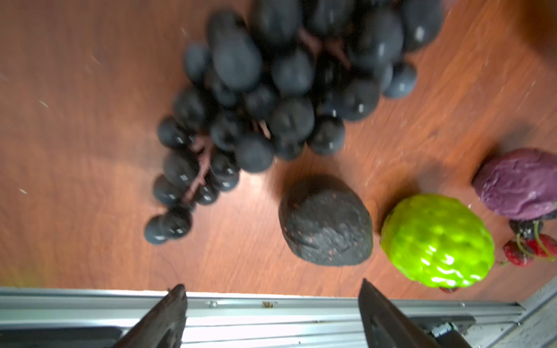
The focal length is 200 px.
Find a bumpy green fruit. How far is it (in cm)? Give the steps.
Position in the image: (438, 244)
Opposite edges: (409, 278), (468, 209)
Size in the image = sqrt((468 - 409)^2 + (278 - 209)^2) = 91 px
True size: about 7.1 cm
Distance from the camera = focal length * true size / size in the image = 200 * 7.1 / 91 = 15.6 cm
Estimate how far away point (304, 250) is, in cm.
12.7
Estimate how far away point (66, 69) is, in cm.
9.8
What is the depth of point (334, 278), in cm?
23.7
